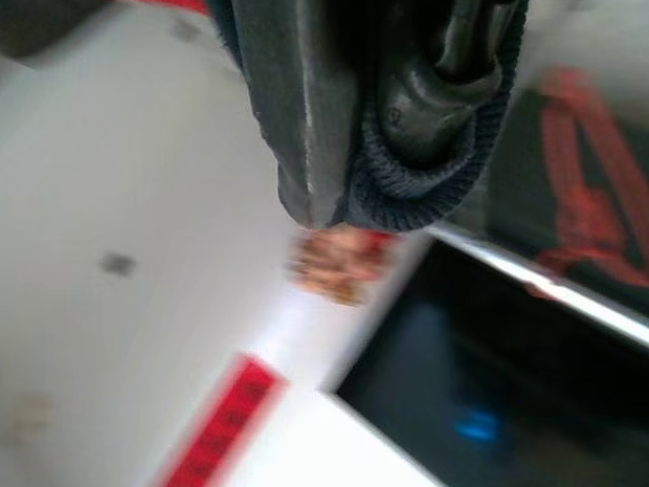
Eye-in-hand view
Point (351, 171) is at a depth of 75 mm.
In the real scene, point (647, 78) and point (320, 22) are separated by 1039 mm, point to point.
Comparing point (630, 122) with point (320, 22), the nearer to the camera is point (320, 22).
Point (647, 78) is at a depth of 861 mm.
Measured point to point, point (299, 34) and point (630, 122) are 1033 mm apart.
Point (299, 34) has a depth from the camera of 99 mm.
